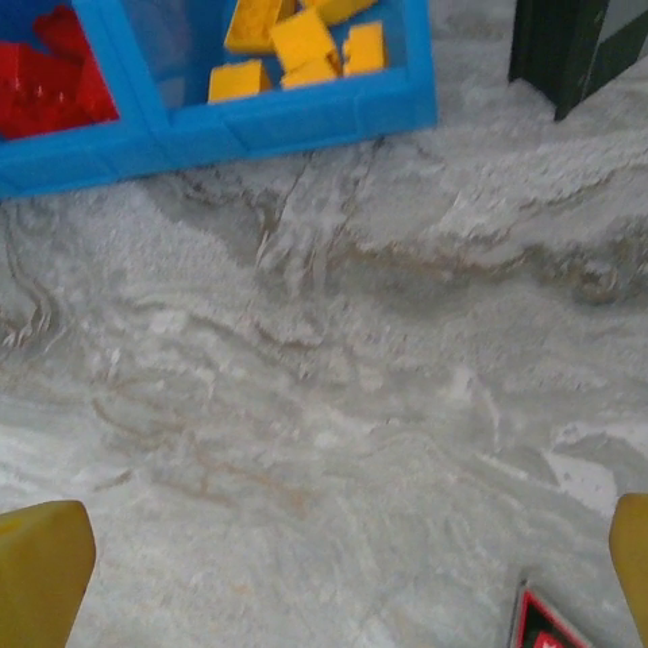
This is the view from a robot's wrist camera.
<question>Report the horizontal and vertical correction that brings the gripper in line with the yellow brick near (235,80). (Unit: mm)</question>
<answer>left: 66 mm, up: 70 mm</answer>
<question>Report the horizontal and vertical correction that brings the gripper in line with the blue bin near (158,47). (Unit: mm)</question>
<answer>left: 100 mm, up: 86 mm</answer>
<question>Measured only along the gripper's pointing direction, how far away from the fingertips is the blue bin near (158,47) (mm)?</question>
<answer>244 mm</answer>
